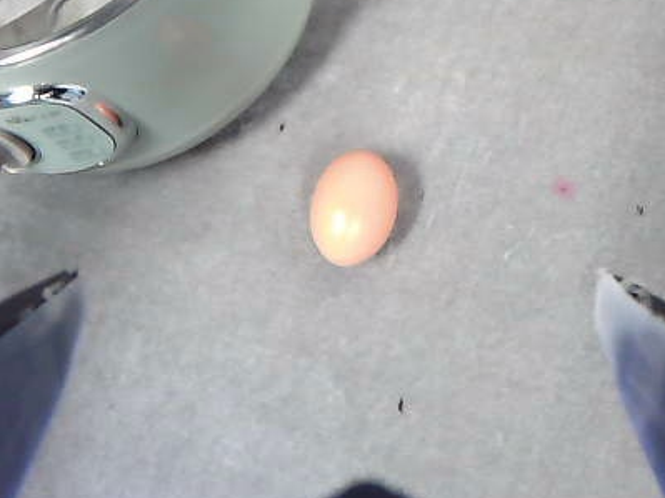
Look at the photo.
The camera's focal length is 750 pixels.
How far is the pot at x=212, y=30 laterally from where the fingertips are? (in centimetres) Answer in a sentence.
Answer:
The side offset from the fingertips to the pot at x=212, y=30 works out to 6.8 centimetres left.
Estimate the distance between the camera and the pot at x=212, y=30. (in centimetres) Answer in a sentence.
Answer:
The pot at x=212, y=30 sits 35.4 centimetres from the camera.
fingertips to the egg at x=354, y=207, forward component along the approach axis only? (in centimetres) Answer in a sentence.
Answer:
The axial distance from the jaws to the egg at x=354, y=207 is 21.0 centimetres.
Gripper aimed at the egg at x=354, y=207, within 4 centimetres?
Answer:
No
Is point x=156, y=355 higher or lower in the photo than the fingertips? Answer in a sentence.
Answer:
In the photo, point x=156, y=355 appears lower than the fingertips.
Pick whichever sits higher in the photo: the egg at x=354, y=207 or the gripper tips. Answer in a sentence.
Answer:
In the photo, the egg at x=354, y=207 appears higher than the gripper tips.
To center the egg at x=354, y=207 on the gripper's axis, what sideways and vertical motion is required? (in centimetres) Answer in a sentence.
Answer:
To line the gripper up with the egg at x=354, y=207 in its own frame, it should move 0.1 centimetres left and 8.6 centimetres down.
